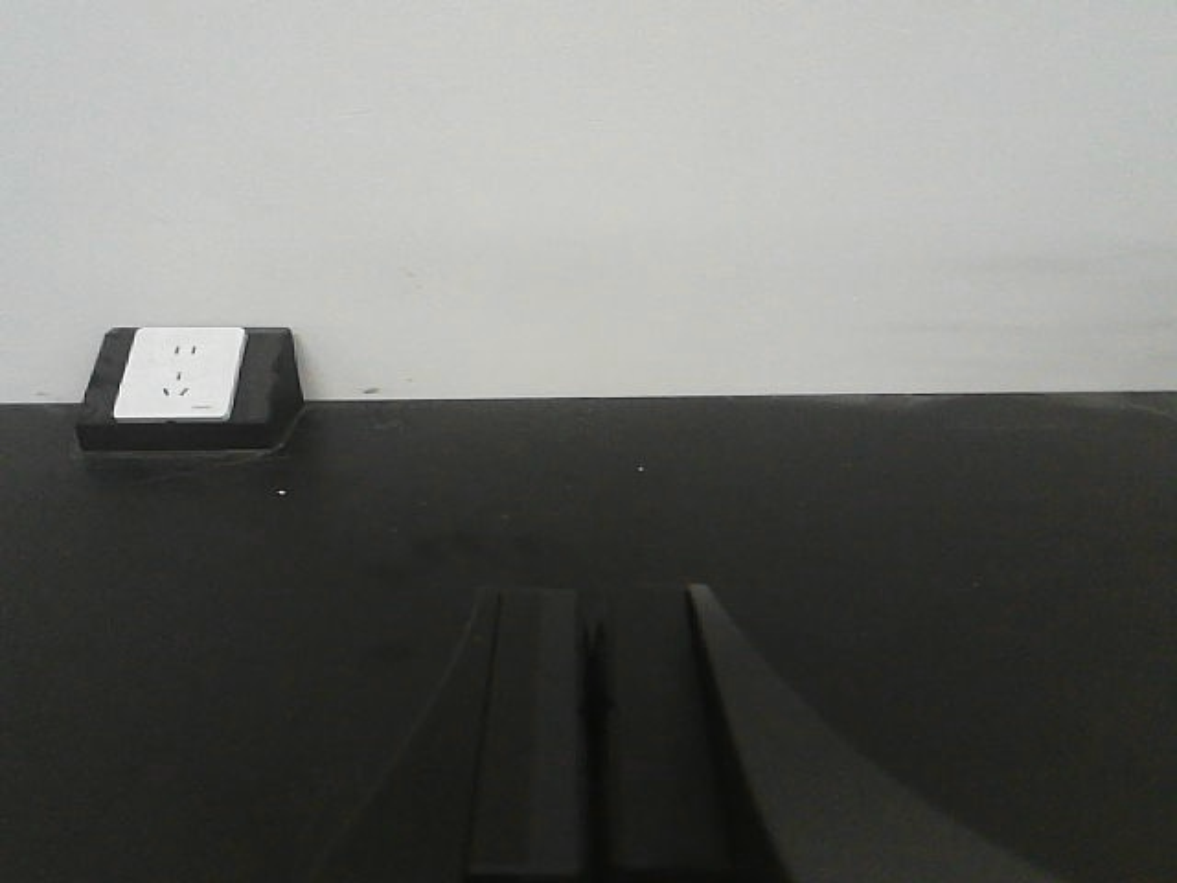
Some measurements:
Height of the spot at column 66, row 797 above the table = 0.000 meters.
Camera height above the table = 0.340 meters.
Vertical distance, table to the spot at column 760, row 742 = 0.276 meters.
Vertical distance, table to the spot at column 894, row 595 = 0.000 meters.
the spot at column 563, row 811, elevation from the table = 0.276 meters.
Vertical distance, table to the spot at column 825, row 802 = 0.279 meters.
